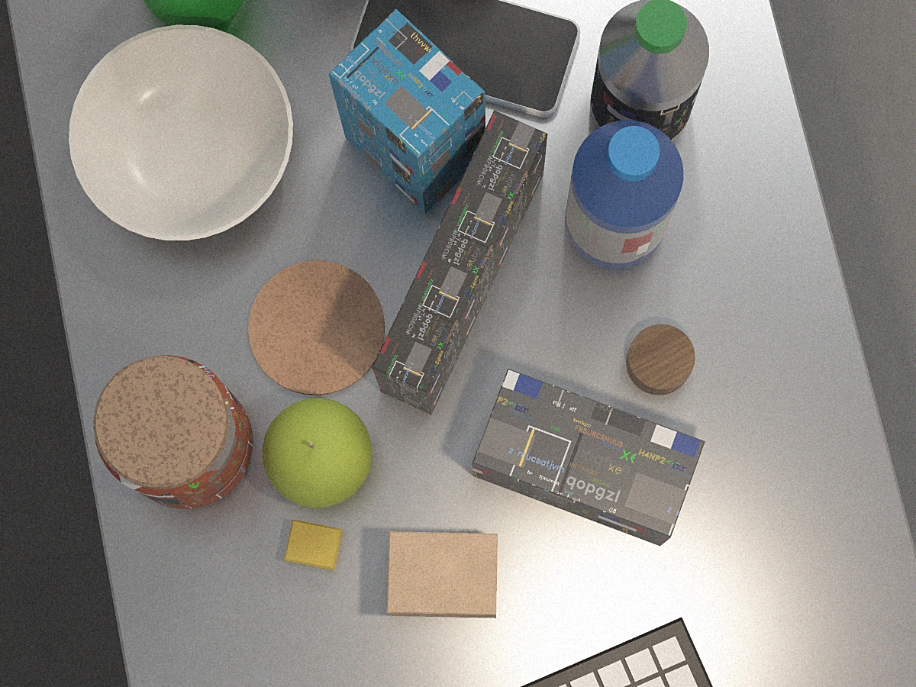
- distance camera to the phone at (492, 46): 123.6 cm
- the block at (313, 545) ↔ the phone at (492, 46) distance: 35.9 cm
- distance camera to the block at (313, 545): 116.8 cm
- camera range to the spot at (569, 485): 111.4 cm
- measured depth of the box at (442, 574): 112.6 cm
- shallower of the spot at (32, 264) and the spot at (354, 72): the spot at (354, 72)
